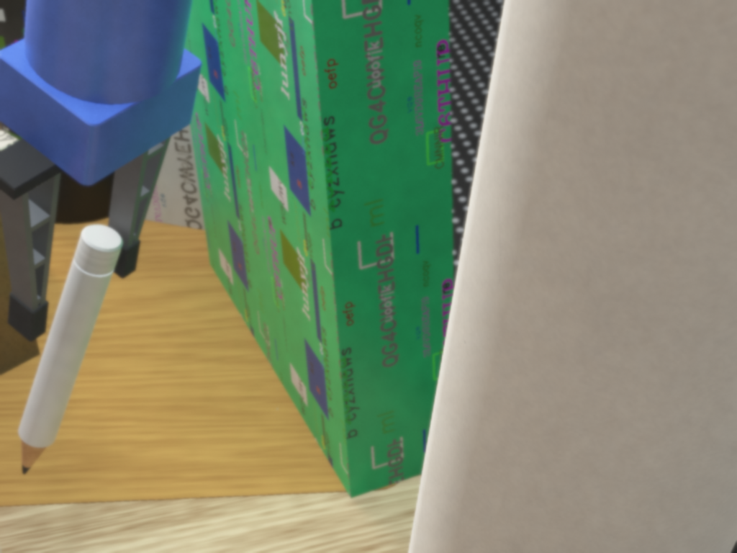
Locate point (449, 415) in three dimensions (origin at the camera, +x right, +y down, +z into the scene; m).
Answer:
(0.012, 0.021, 0.212)

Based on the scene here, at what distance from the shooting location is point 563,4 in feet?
0.48

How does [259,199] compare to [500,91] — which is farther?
[259,199]

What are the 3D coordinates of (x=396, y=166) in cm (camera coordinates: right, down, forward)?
(1.2, -4.5, 57.8)

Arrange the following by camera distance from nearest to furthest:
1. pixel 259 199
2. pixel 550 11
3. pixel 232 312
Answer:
pixel 550 11
pixel 259 199
pixel 232 312

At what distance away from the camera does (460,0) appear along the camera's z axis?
2.91 metres

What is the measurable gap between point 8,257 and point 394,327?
173mm

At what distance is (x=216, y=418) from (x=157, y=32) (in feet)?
0.97

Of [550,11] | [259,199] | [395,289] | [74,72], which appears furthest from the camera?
[259,199]

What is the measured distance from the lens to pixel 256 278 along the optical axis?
732mm

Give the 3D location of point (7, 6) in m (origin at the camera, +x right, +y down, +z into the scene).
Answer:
(-0.207, -0.155, 0.799)

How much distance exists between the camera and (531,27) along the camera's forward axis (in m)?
0.16

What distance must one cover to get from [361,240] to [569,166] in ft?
1.42

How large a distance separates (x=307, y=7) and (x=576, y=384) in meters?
0.37

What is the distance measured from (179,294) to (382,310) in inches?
9.10

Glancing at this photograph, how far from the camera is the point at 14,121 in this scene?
51.4 cm

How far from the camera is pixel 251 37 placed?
2.014ft

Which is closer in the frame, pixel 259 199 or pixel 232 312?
pixel 259 199

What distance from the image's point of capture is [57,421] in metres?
0.65

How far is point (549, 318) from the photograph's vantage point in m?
0.18

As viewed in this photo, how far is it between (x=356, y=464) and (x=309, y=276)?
95mm

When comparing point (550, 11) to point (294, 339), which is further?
point (294, 339)

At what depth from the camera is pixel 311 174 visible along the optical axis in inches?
23.01
